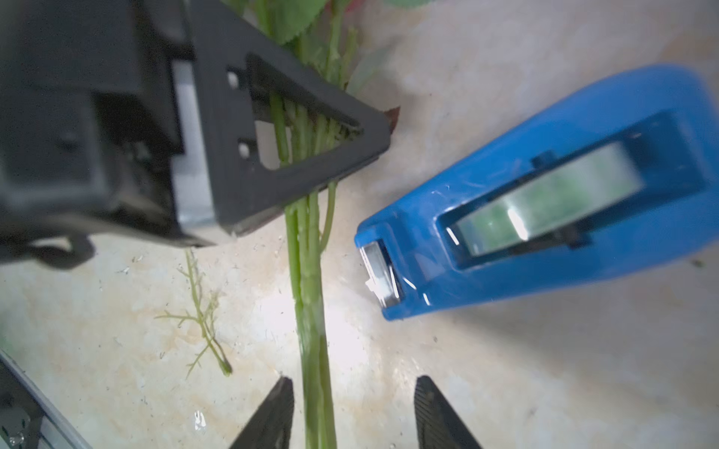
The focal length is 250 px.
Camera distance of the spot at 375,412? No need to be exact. 0.15 m
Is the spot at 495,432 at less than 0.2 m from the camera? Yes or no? yes
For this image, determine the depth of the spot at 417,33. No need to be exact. 0.13 m
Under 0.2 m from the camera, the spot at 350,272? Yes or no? yes
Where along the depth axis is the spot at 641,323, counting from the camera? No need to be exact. 0.11 m
